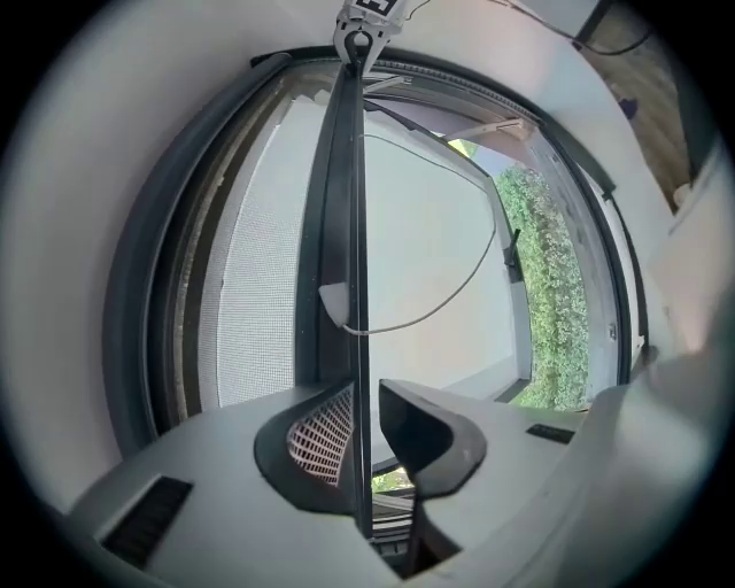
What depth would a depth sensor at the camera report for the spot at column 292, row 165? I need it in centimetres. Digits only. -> 26.9
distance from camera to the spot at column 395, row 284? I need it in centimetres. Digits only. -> 30.4
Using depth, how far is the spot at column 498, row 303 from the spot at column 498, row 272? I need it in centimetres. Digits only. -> 10.6
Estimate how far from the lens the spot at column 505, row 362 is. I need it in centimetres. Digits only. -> 41.5
